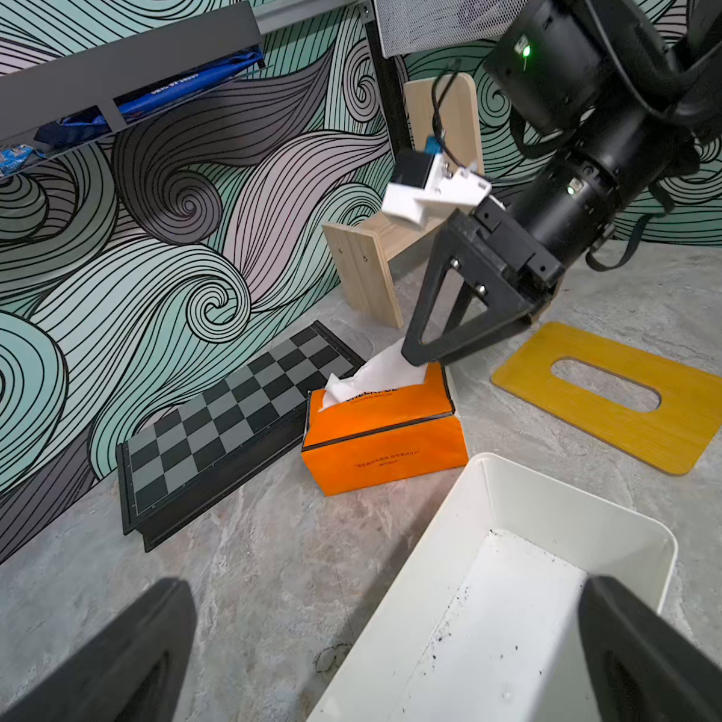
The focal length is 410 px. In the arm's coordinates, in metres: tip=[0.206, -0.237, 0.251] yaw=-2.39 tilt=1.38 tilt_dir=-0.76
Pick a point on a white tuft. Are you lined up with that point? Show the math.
White tuft: at (377, 375)
Where the gripper would land if lowered vertically: below the picture
Gap right in the picture ≈ -0.053 m
Gap up in the picture ≈ 0.282 m
Picture right, in the arm's axes = (cos(yaw), sin(yaw)) = (cos(-2.39), sin(-2.39)) = (-0.731, -0.683)
Picture up, in the arm's axes = (-sin(yaw), cos(yaw)) = (0.683, -0.731)
Move = gap right * picture right + gap up * picture up = -0.053 * (-0.731, -0.683) + 0.282 * (0.683, -0.731) = (0.231, -0.170) m
Goal = tip + move = (0.206, -0.237) + (0.231, -0.170) = (0.437, -0.407) m
Distance to move = sqrt(0.231^2 + (-0.170)^2) = 0.287 m
Lined up (within 0.02 m)? 0.287 >= 0.02, so no
